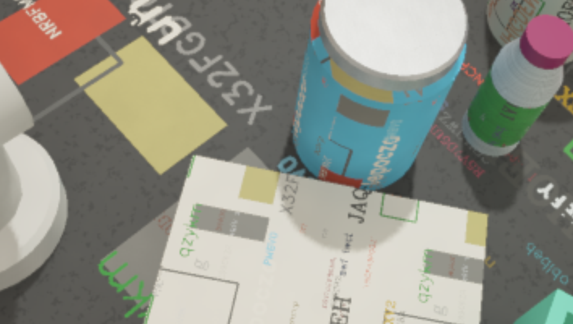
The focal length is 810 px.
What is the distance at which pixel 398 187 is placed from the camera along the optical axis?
53.5cm

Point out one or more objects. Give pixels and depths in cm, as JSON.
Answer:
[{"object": "bottle", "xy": [518, 86], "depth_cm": 46.9}, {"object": "jar", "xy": [376, 70], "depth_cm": 39.8}, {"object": "book", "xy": [318, 300], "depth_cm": 47.6}]

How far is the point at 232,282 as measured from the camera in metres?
0.477

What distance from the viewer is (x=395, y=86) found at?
40.5 centimetres

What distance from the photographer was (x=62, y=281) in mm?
498

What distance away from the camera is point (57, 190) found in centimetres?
48.6

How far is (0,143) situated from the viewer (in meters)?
0.390
